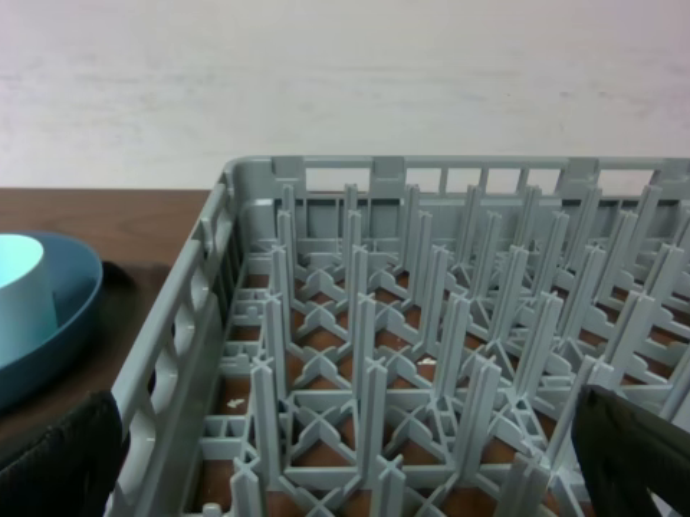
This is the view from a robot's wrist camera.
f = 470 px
sensor-to-point at (577,160) distance ... 42.6 cm
sensor-to-point at (265,464) distance ... 23.8 cm
sensor-to-point at (404,94) distance ... 54.7 cm
sensor-to-point at (467,270) distance ... 42.9 cm
sensor-to-point at (342,326) distance ... 36.5 cm
sensor-to-point at (204,211) distance ... 32.8 cm
